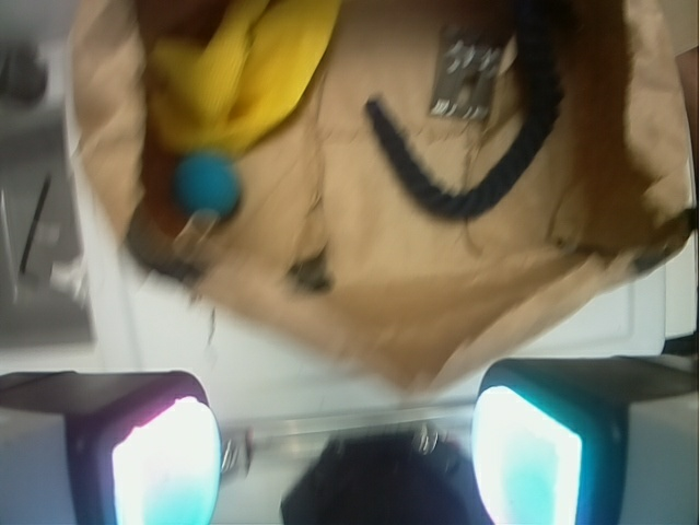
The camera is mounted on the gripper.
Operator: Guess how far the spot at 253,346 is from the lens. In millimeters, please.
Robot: It's roughly 260 millimeters from the lens.
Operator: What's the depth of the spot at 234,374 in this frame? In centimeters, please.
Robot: The depth is 26.1 centimeters.
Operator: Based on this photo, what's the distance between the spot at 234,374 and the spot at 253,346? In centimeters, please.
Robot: Around 2.6 centimeters.
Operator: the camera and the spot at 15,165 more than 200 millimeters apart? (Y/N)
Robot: Y.
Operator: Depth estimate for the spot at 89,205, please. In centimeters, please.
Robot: 25.6 centimeters.
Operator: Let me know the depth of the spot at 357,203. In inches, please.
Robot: I'd say 9.8 inches.
